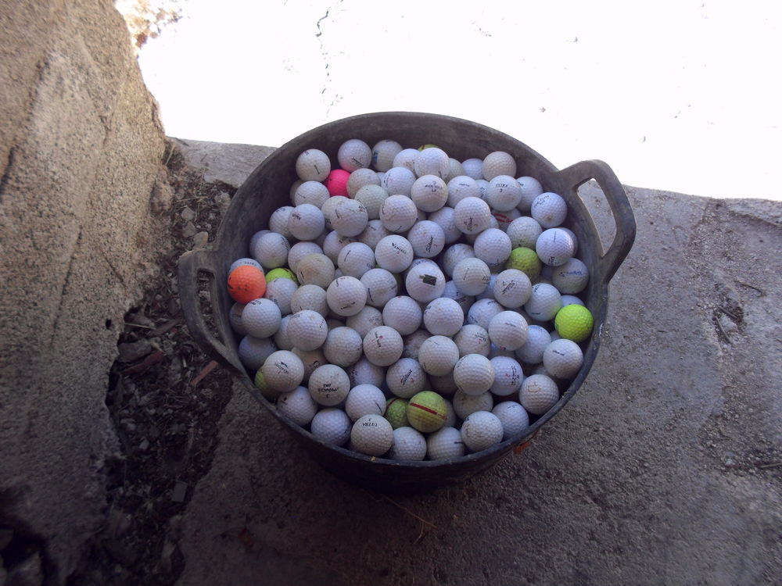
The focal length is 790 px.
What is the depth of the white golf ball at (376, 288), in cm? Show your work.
Endpoints: (379, 268), (379, 308)
Real size ~ 4.5 cm
Apparent size = 308 - 268 = 40 px
Distance = focal length * real size / apparent size = 790 * 4.5 / 40 = 88.9 cm
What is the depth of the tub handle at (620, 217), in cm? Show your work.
Endpoints: (562, 169), (610, 281)
Real size ~ 14.4 cm
Apparent size = sqrt((610 - 562)**2 + (281 - 169)**2) = 122 px
Distance = focal length * real size / apparent size = 790 * 14.4 / 122 = 93.2 cm
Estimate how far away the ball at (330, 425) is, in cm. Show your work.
Endpoints: (310, 426), (351, 426)
Real size ~ 4.6 cm
Apparent size = 351 - 310 = 41 px
Distance = focal length * real size / apparent size = 790 * 4.6 / 41 = 88.6 cm
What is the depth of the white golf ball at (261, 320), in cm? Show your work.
Endpoints: (241, 318), (281, 318)
Real size ~ 4.5 cm
Apparent size = 281 - 241 = 40 px
Distance = focal length * real size / apparent size = 790 * 4.5 / 40 = 88.9 cm
